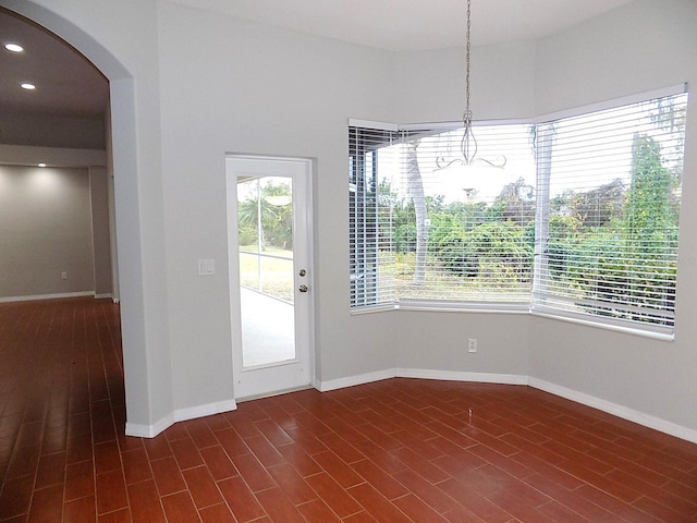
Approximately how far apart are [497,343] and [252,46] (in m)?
3.38

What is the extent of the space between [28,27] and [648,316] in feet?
19.2

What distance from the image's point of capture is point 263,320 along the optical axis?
4004 millimetres

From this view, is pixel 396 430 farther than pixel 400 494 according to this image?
Yes

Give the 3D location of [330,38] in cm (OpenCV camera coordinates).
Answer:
(-16, -195, 396)

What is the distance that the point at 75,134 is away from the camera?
8219mm

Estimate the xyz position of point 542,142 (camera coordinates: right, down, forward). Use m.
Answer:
(1.75, -1.07, 4.08)

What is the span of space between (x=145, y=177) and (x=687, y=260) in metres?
3.81

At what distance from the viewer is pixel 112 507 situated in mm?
2441

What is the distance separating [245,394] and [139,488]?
1.36 metres

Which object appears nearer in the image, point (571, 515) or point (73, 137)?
point (571, 515)

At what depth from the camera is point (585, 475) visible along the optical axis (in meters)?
2.70

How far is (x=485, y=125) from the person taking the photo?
166 inches

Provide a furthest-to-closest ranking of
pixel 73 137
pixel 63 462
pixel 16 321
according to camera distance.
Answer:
pixel 73 137 > pixel 16 321 > pixel 63 462

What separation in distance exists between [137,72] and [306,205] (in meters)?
1.66

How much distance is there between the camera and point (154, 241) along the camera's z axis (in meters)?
3.26

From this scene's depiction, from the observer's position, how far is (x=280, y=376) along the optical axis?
4.09m

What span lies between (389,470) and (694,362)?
221cm

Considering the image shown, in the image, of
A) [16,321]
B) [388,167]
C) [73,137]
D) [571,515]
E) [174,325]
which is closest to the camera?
[571,515]

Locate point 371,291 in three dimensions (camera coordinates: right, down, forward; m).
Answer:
(0.23, 0.29, 4.40)

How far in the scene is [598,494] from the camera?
2.51 meters

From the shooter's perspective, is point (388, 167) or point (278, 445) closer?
point (278, 445)

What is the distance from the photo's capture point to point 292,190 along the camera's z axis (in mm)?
4039
